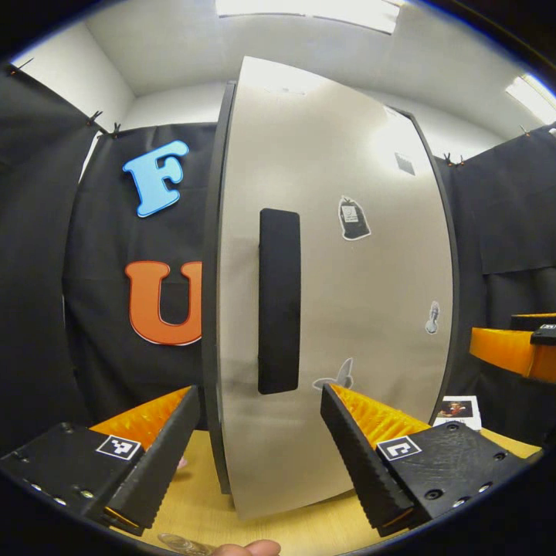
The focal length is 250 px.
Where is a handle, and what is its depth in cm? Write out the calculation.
Pixel: (279, 296)
Edges: (259, 301), (300, 301)
Span in pixels = 300 - 259 = 41 px
Real span: about 4.2 cm
Distance = focal length * real span / span in pixels = 250 * 4.2 / 41 = 25.6 cm
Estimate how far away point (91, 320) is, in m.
0.618
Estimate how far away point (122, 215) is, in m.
0.685
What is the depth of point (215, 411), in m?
0.226
